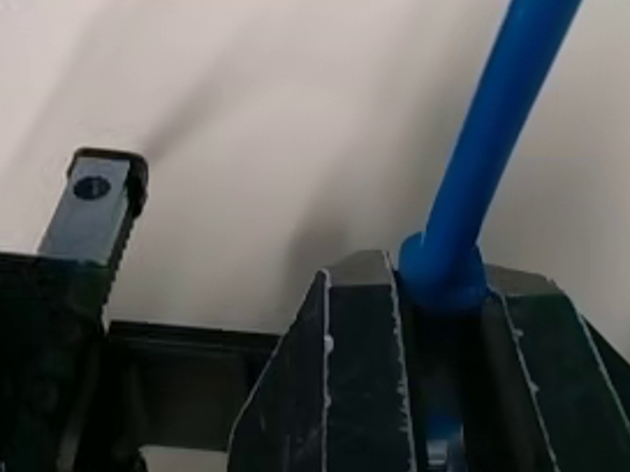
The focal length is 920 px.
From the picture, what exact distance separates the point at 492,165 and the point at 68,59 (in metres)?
0.190

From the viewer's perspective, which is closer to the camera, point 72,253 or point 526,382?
point 526,382

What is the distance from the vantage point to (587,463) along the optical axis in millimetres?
67

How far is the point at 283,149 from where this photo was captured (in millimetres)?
195

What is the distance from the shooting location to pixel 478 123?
81 millimetres

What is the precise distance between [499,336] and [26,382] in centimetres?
5.3

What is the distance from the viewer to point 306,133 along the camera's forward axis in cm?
19.4

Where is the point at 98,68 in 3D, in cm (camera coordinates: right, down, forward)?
(-5.5, -4.3, 23.9)

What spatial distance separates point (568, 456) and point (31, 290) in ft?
0.240

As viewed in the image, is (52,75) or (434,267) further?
(52,75)

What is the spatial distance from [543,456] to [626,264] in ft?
0.256

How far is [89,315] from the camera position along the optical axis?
0.114 meters

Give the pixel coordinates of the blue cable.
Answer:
(545, 12)

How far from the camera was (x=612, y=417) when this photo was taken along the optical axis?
2.82 inches

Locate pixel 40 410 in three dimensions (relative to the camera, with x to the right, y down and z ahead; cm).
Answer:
(-3.0, 1.9, 10.0)

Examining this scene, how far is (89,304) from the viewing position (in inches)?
4.55

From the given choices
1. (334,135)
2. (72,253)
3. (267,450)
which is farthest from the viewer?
(334,135)

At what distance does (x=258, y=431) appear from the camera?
79mm
